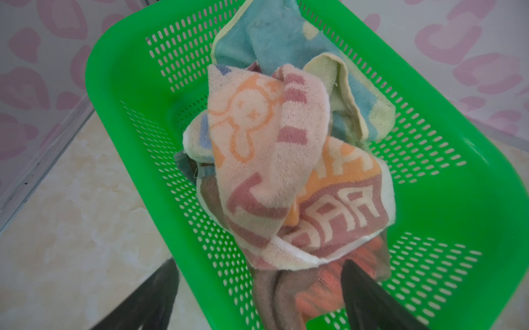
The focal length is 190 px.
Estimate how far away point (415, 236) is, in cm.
20.1
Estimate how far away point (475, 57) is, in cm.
24.1
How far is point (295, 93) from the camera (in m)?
0.115
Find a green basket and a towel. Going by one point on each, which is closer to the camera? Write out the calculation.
Green basket: at (458, 236), depth ≈ 17.1 cm
Towel: at (267, 35), depth ≈ 20.8 cm
Comparison: 17.1 < 20.8
Answer: green basket
